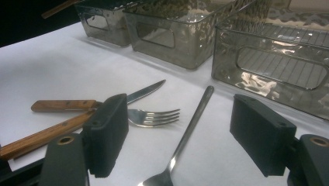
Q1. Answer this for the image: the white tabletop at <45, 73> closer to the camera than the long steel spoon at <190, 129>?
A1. No.

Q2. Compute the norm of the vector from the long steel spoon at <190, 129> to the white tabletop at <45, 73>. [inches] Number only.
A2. 11.2

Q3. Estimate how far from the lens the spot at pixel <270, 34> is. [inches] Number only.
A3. 13.5

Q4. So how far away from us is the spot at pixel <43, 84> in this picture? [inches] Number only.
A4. 11.1

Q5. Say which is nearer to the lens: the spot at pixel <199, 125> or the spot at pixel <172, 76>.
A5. spot at pixel <199, 125>

